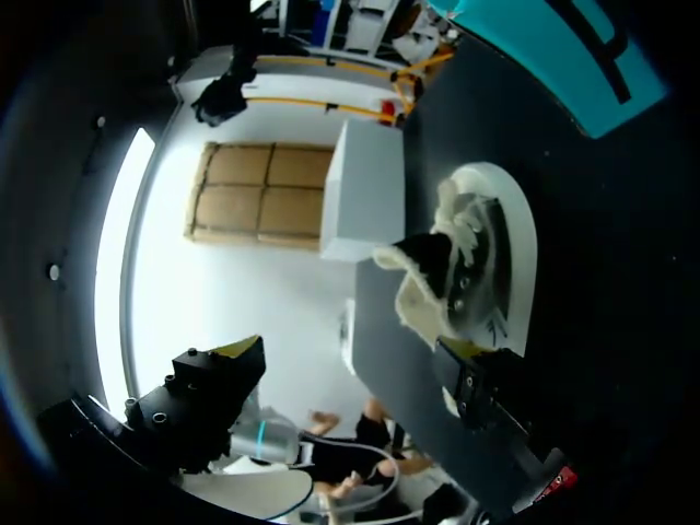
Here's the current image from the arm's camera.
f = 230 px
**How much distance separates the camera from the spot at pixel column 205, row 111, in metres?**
1.06m

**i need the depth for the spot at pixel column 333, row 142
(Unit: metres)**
1.77m

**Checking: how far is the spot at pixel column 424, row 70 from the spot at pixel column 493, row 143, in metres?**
2.30m

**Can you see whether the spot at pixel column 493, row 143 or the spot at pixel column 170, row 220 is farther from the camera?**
the spot at pixel column 170, row 220

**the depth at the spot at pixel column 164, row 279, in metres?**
1.37m

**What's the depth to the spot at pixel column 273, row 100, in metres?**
1.17m

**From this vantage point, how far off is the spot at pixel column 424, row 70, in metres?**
1.64m

